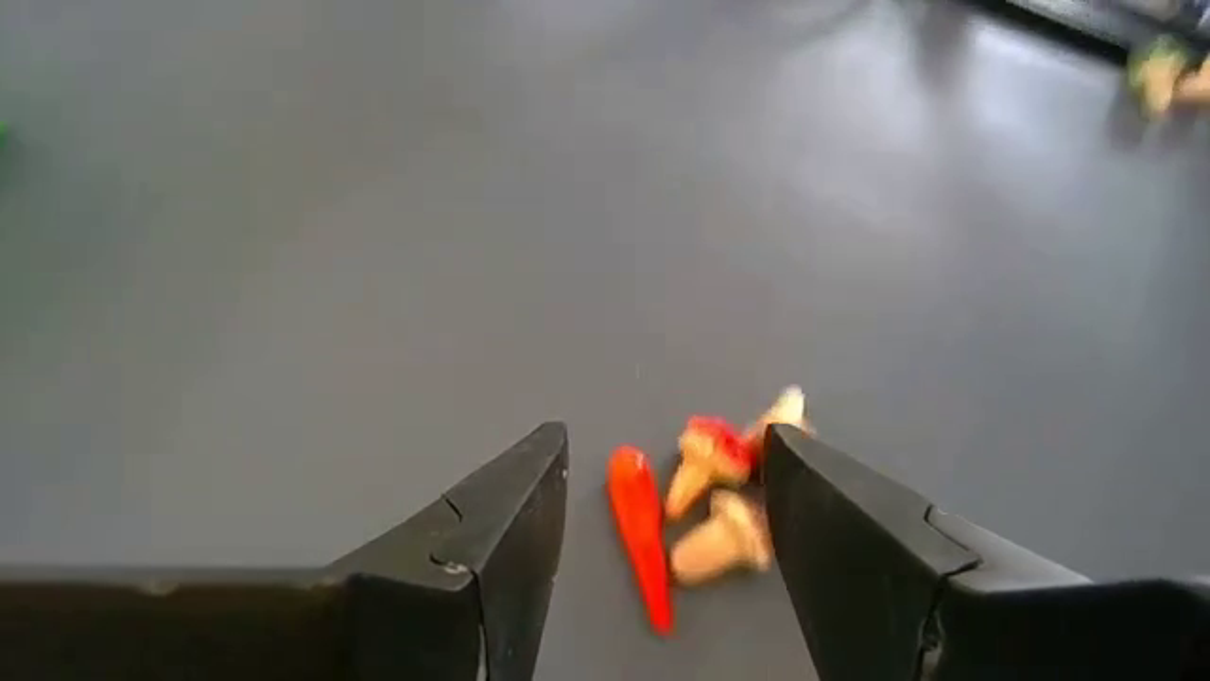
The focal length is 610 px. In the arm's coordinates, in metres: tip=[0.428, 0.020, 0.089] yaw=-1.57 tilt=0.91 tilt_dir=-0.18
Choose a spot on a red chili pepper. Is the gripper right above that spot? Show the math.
Red chili pepper: pixel (632, 479)
Where the gripper would land: (577, 564)
Offset right in the image ≈ 0.015 m
Offset up in the image ≈ 0.024 m
Image right, in the arm's axes = (cos(yaw), sin(yaw)) = (cos(-1.57), sin(-1.57)) = (0.001, -1.000)
Image up, in the arm's axes = (-sin(yaw), cos(yaw)) = (1.000, 0.001)
Move = offset right × image right + offset up × image up = 0.015 × (0.001, -1.000) + 0.024 × (1.000, 0.001) = (0.024, -0.015) m
Goal = tip + move = (0.428, 0.020) + (0.024, -0.015) = (0.452, 0.005) m
Length of the move = √(0.024² + (-0.015)²) = 0.028 m
Lined up (within 0.02 m)? 0.028 ≥ 0.02, so no
